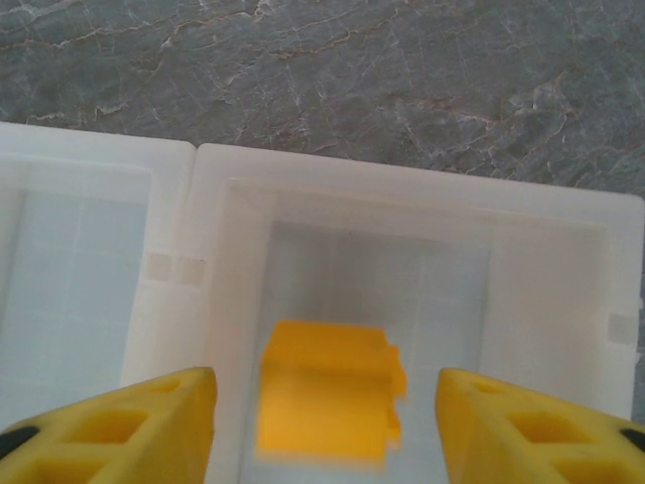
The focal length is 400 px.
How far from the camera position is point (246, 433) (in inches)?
6.80

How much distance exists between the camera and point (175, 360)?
0.334ft

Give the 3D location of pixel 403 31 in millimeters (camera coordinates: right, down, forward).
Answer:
(37, -101, 190)

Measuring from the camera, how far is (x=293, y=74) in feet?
0.625

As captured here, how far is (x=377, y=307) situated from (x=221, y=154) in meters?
0.102

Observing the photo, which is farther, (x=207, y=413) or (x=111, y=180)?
(x=111, y=180)

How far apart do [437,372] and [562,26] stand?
0.174 m

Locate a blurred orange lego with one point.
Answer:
[328, 398]

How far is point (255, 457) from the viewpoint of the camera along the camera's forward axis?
172mm

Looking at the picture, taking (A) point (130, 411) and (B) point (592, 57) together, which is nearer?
(A) point (130, 411)

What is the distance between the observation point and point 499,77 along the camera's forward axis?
7.34 inches

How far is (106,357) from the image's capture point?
0.179m

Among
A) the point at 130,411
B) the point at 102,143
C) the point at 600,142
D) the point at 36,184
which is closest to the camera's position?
the point at 130,411

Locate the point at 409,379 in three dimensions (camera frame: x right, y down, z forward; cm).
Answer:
(3.7, 6.2, 17.3)

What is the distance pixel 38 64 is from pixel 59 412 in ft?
0.654

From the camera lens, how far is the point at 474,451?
7.3cm

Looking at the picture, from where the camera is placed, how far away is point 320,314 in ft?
0.579

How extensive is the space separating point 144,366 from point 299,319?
82mm
